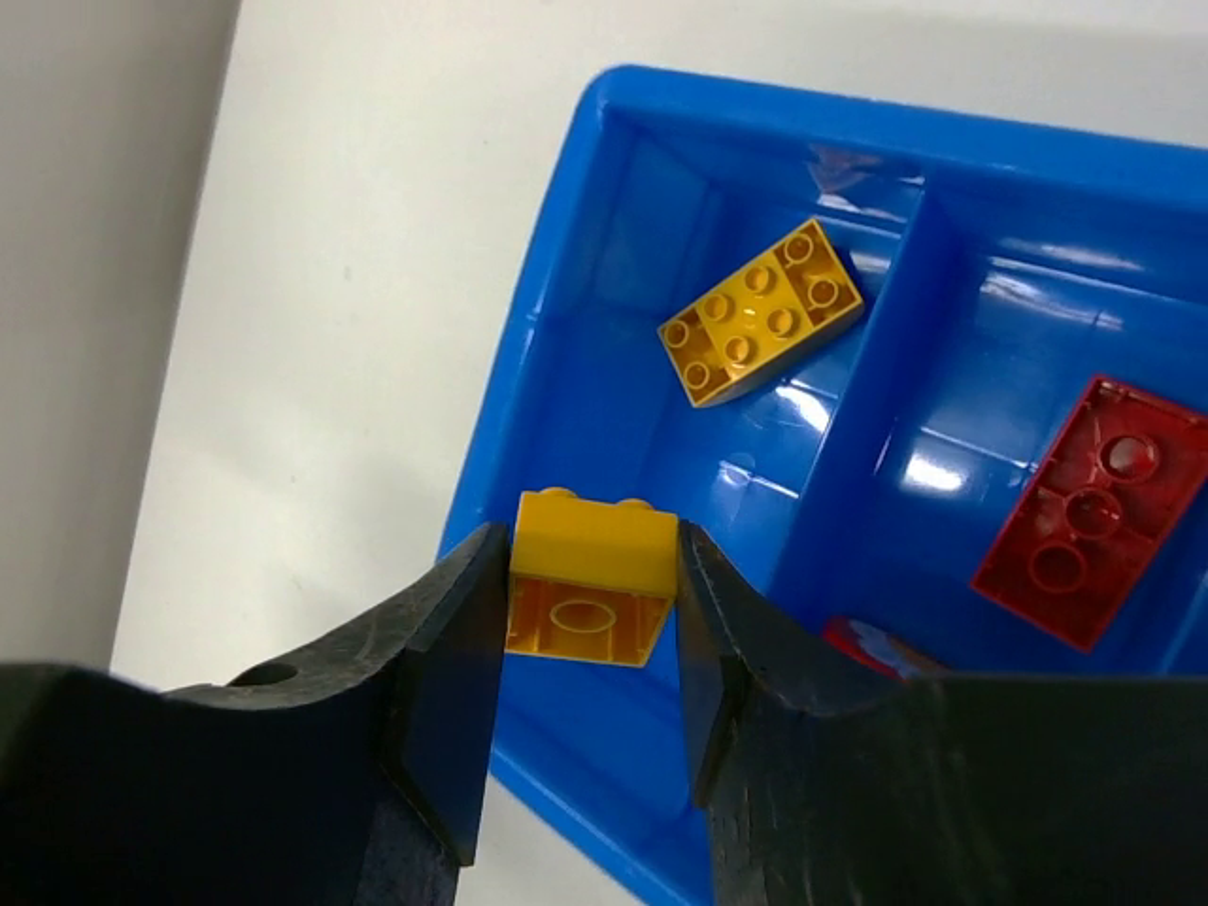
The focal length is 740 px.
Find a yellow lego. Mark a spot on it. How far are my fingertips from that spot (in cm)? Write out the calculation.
Where the fingertips would meet: pixel (591, 542), depth: about 14.9 cm
Yellow lego: pixel (789, 301), depth: about 22.8 cm
Forward = object depth - fingertip depth = 22.8 - 14.9 = 7.9 cm
Right of the fingertips: about 5.8 cm
Down from the fingertips: about -6.4 cm
Straight-line distance = sqrt(forward^2 + right^2 + down^2) = sqrt(7.9^2 + 5.8^2 + (-6.4)^2) = 11.7 cm
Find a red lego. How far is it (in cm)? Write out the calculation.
Position in the image: (1122, 472)
Edges: (1031, 621), (1166, 401)
Size in pixels = sqrt((1166 - 1031)^2 + (621 - 401)^2) = 258 px
Actual size: about 6.3 cm
Distance from the camera = focal length * actual size / size in pixels = 740 * 6.3 / 258 = 18.1 cm
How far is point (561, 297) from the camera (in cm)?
21.0
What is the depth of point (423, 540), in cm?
34.5
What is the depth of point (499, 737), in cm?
21.9
